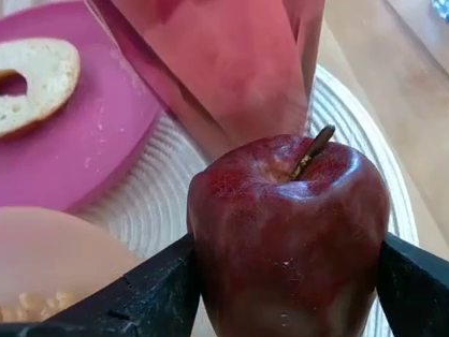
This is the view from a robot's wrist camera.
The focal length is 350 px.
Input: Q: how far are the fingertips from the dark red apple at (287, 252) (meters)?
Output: 0.029
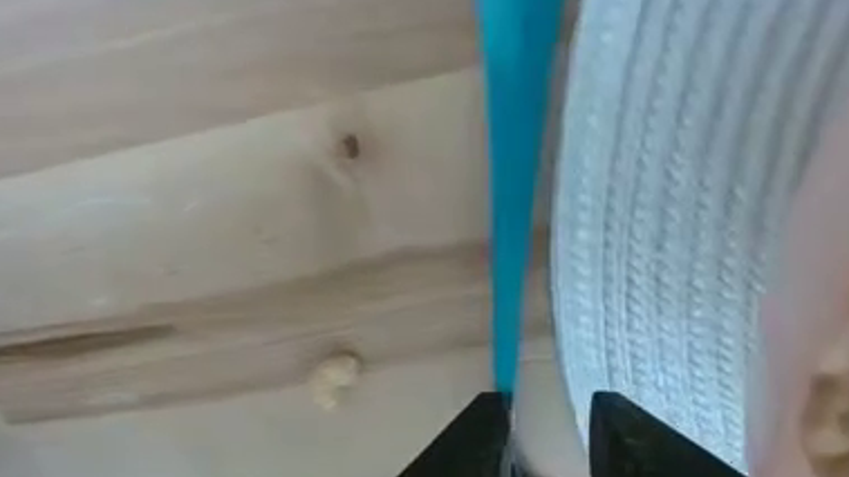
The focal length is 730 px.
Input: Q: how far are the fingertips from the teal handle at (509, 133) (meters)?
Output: 0.058
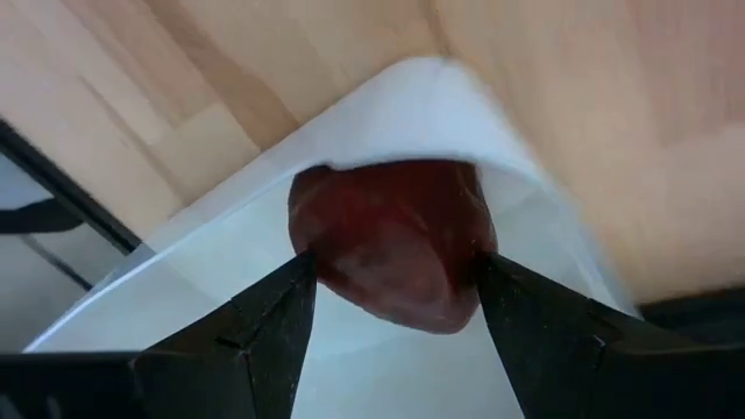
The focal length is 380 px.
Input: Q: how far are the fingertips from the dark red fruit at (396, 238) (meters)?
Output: 0.016
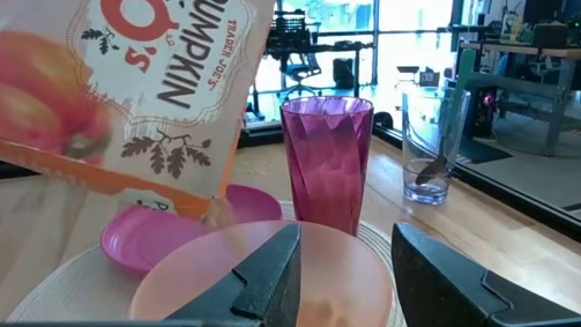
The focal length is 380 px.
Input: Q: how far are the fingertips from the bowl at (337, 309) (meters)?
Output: 0.208
